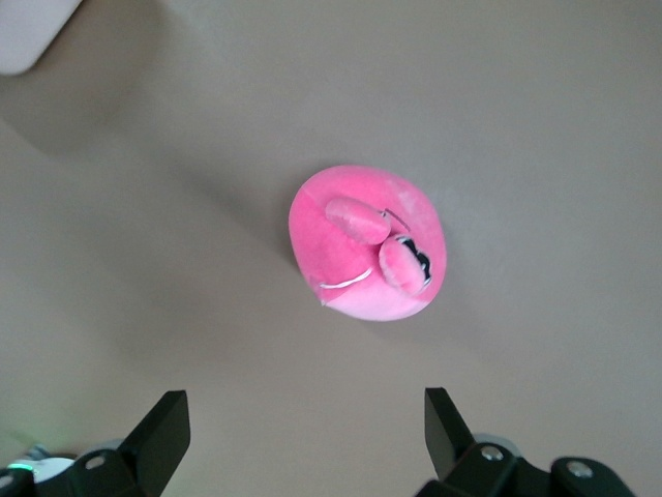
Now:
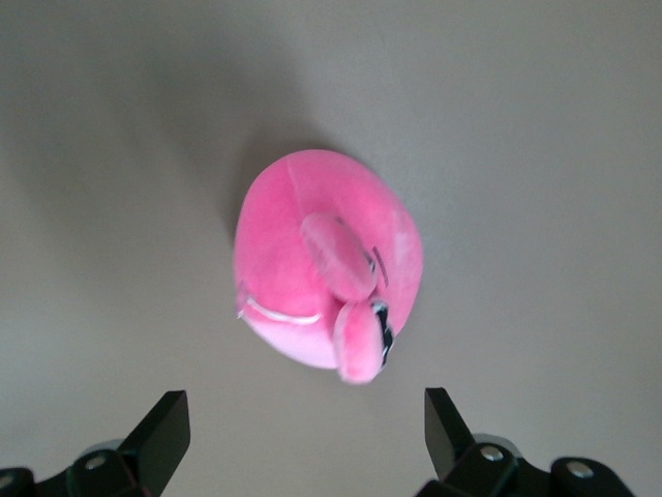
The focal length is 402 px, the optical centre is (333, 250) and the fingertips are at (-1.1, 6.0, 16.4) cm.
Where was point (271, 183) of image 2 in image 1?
[299, 206]
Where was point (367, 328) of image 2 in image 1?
[400, 253]
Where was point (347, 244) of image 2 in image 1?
[357, 206]
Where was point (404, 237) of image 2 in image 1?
[407, 194]
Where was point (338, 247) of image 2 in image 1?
[351, 209]
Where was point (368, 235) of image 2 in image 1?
[377, 202]
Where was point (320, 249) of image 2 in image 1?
[341, 217]
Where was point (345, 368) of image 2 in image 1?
[399, 285]
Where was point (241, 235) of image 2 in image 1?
[297, 250]
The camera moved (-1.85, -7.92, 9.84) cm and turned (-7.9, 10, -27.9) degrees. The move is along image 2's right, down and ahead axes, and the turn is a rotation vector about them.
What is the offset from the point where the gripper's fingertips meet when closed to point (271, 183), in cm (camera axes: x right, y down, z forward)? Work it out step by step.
Same point in image 1: (299, 206)
Lens distortion: small
With the camera's turn undone = (299, 206) rotated by (7.9, -10, 27.9) degrees = (267, 120)
Shift in y = 120 - 183 = -63 px
Pixels from centre = 120 - 250 = -130 px
Depth = (focal length * move down - pixels from centre * move ahead) / shift = (402 * (-7.92) - (-130) * 9.84) / (-63) = (-3183.84 - (-1279.2)) / (-63) = -1904.64 / (-63) = 30.2 cm
Right of the camera = (x - centre x) * depth / focal length = (271 - 333) * 30.2 / 402 = -4.7 cm
Down from the camera = (y - centre y) * depth / focal length = (183 - 250) * 30.2 / 402 = -5.0 cm
From the fingertips = (right, down, depth) - fingertips = (-4.7, -5.0, 30.2) - (-1.1, 6.0, 16.4) = (-3.6, -11.0, 13.8) cm
Between the fingers? no
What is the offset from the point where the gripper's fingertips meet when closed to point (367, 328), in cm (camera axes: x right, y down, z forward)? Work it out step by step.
Same point in image 1: (400, 253)
Lens distortion: small
With the camera's turn undone = (400, 253) rotated by (7.9, -10, 27.9) degrees = (336, 214)
Shift in y = 214 - 328 = -114 px
Pixels from centre = 214 - 250 = -36 px
Depth = (focal length * move down - pixels from centre * move ahead) / shift = (402 * (-7.92) - (-36) * 9.84) / (-114) = (-3183.84 - (-354.24)) / (-114) = -2829.6 / (-114) = 24.8 cm
Right of the camera = (x - centre x) * depth / focal length = (367 - 333) * 24.8 / 402 = 2.1 cm
Down from the camera = (y - centre y) * depth / focal length = (328 - 250) * 24.8 / 402 = 4.8 cm
From the fingertips = (right, down, depth) - fingertips = (2.1, 4.8, 24.8) - (-1.1, 6.0, 16.4) = (3.2, -1.2, 8.4) cm
Between the fingers? no
